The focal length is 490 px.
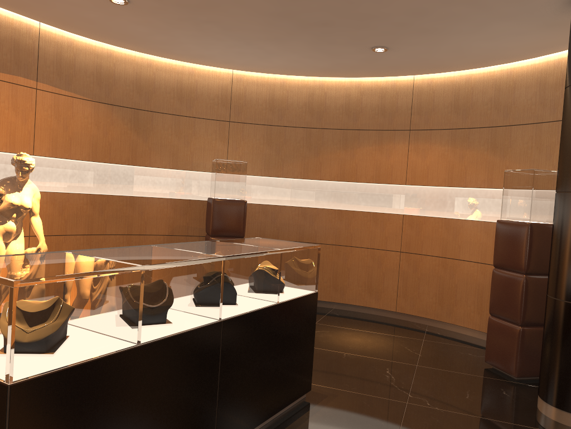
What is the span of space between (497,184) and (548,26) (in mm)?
1947

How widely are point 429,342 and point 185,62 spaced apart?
4.83 metres

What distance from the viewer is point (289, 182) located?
23.7 ft

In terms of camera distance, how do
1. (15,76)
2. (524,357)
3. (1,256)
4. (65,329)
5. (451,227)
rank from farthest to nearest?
(451,227) > (15,76) > (524,357) > (1,256) > (65,329)

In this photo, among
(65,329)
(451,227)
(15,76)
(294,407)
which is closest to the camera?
(65,329)

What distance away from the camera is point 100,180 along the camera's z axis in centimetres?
629

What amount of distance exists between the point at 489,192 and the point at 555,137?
3.18ft

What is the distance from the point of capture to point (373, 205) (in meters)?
6.97

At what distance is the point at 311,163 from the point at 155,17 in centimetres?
303

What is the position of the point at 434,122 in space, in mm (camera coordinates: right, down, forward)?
(1973, -1213, 6540)

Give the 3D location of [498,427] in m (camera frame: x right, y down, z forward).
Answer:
(1.57, 1.57, 3.65)

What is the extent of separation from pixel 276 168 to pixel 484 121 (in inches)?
113

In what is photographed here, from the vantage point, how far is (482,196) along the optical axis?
6.09 m

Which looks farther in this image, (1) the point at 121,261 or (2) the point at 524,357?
(2) the point at 524,357

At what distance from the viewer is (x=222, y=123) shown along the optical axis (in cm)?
707

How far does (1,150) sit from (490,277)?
5.74 m

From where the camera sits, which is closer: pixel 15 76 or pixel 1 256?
pixel 1 256

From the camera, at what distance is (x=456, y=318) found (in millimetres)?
6295

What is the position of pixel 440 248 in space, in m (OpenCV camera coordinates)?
(2.03, 0.45, 6.46)

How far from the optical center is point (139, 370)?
2.31 m

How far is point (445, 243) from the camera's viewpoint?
21.1 ft

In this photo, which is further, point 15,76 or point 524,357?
point 15,76

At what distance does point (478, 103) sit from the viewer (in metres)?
6.15
